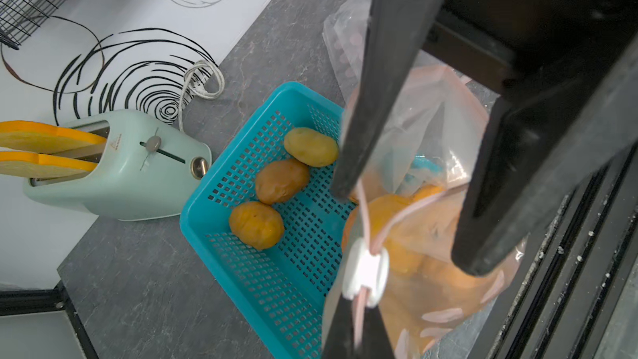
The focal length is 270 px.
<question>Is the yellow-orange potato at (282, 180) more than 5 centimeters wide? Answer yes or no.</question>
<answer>Yes.</answer>
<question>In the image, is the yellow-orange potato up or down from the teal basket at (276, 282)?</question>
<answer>Up.</answer>
